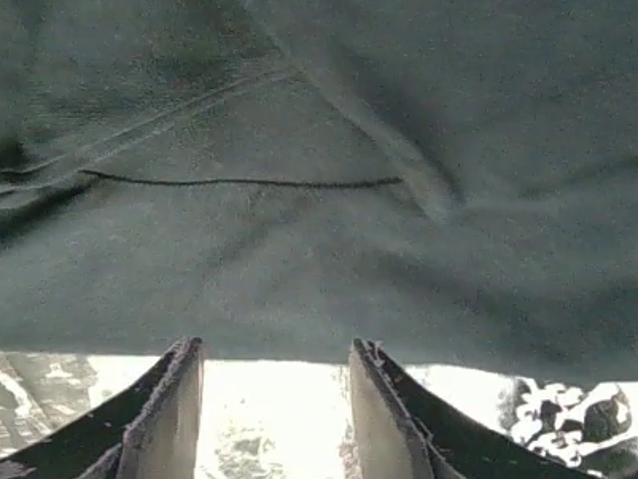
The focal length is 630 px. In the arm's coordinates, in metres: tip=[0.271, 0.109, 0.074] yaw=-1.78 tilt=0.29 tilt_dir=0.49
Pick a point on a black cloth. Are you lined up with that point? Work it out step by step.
Black cloth: at (463, 124)
Going straight down, the gripper lands at: (314, 205)
Error right in the picture ≈ 0.042 m
Error up in the picture ≈ 0.032 m
Picture right, in the arm's axes = (cos(yaw), sin(yaw)) = (cos(-1.78), sin(-1.78)) = (-0.208, -0.978)
Picture up, in the arm's axes = (-sin(yaw), cos(yaw)) = (0.978, -0.208)
Move = error right × picture right + error up × picture up = 0.042 × (-0.208, -0.978) + 0.032 × (0.978, -0.208) = (0.023, -0.048) m
Goal = tip + move = (0.271, 0.109) + (0.023, -0.048) = (0.294, 0.061) m
Length of the move = √(0.023² + (-0.048)²) = 0.053 m
Lined up (within 0.02 m)? 0.053 ≥ 0.02, so no
